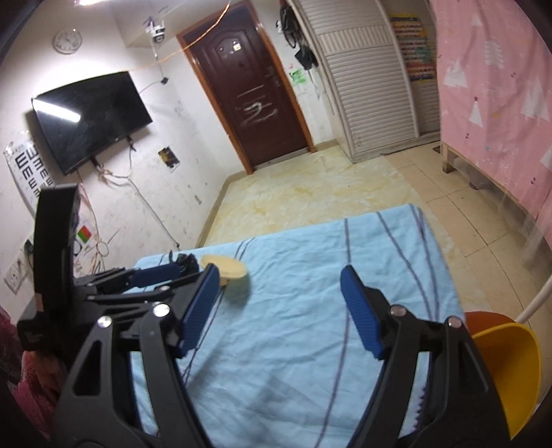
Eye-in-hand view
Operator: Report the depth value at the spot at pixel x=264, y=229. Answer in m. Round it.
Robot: 1.7 meters.
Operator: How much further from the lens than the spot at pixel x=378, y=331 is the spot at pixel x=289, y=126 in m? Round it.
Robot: 2.3 meters.
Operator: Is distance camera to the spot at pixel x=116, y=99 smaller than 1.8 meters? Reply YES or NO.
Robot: YES.
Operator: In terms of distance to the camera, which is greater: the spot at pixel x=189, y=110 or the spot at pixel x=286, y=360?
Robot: The spot at pixel x=189, y=110.
